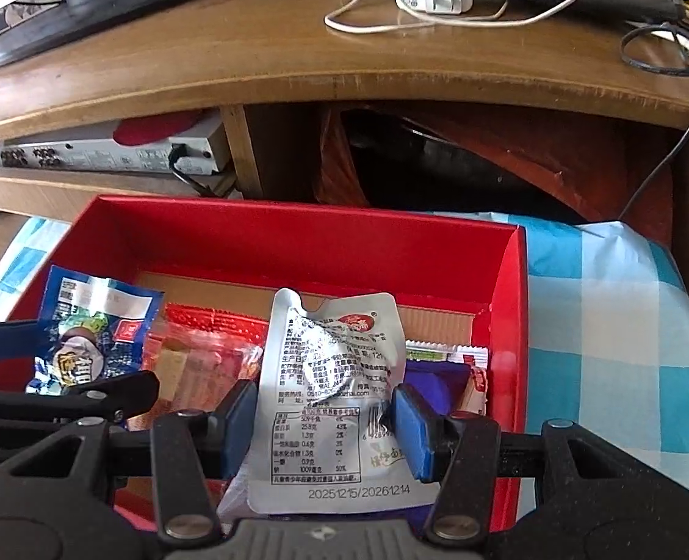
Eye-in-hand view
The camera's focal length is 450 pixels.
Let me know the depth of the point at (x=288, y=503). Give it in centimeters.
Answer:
I'd say 11.8 centimeters.
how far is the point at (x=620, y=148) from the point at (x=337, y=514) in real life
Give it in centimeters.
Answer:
39.5 centimeters or so.
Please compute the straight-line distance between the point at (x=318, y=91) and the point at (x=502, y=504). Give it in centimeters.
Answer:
Looks like 21.7 centimeters.
